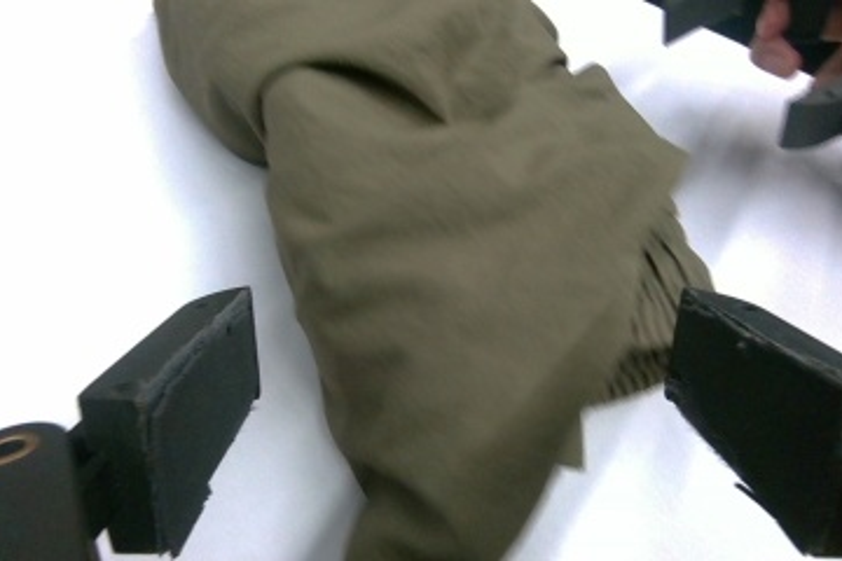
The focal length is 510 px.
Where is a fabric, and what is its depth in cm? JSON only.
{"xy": [461, 255], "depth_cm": 12.2}
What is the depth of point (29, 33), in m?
0.239
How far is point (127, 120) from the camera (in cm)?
21.8
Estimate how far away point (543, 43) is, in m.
0.185
